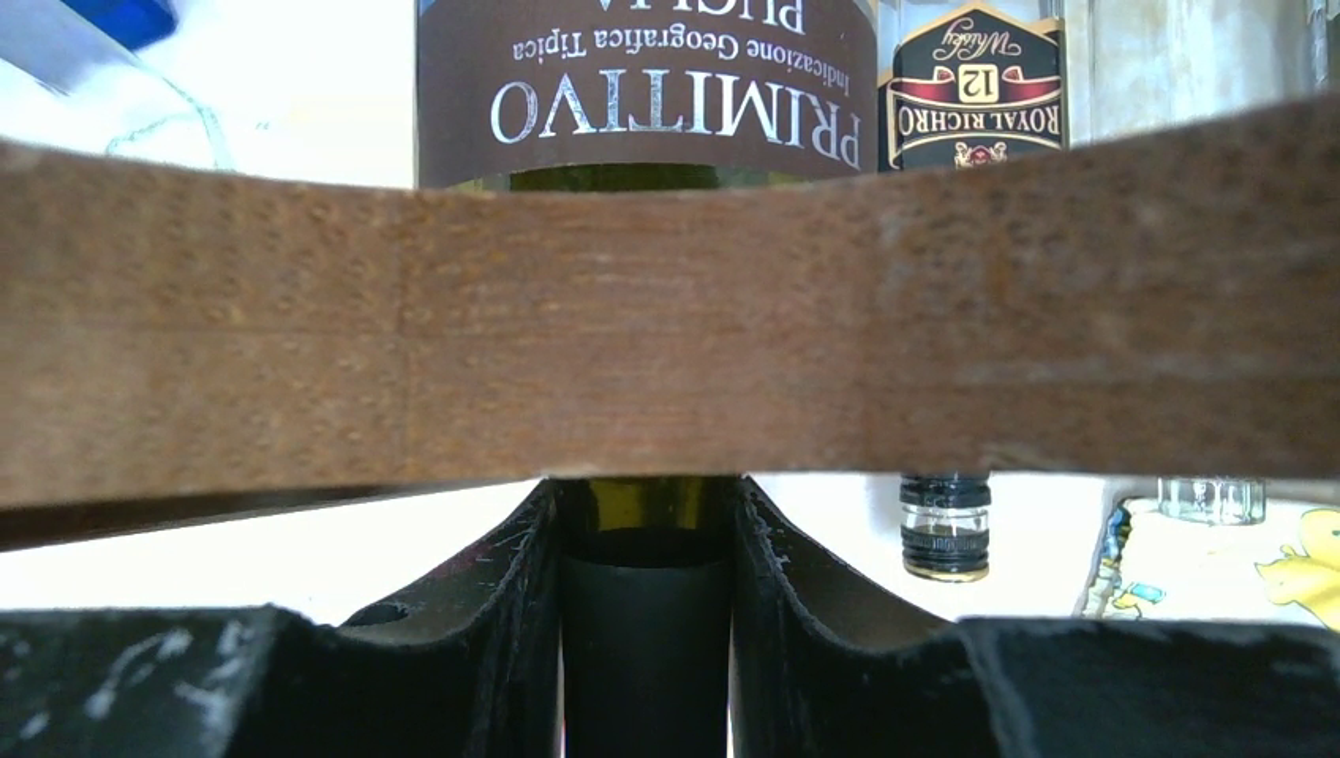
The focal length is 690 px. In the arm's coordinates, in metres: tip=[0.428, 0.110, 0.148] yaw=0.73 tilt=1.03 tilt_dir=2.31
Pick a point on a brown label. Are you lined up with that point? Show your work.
Brown label: at (564, 82)
Spot straight below the gripper: (652, 477)
Gap right in the picture ≈ -0.010 m
Gap up in the picture ≈ 0.045 m
Picture right, in the arm's axes = (cos(yaw), sin(yaw)) = (cos(0.73), sin(0.73)) = (0.745, 0.667)
Picture up, in the arm's axes = (-sin(yaw), cos(yaw)) = (-0.667, 0.745)
Move = gap right · picture right + gap up · picture up = -0.010 · (0.745, 0.667) + 0.045 · (-0.667, 0.745) = (-0.037, 0.027) m
Goal = tip + move = (0.428, 0.110) + (-0.037, 0.027) = (0.391, 0.137) m
Distance to move = √((-0.037)² + 0.027²) = 0.046 m
Lined up (within 0.02 m)? 0.046 ≥ 0.02, so no
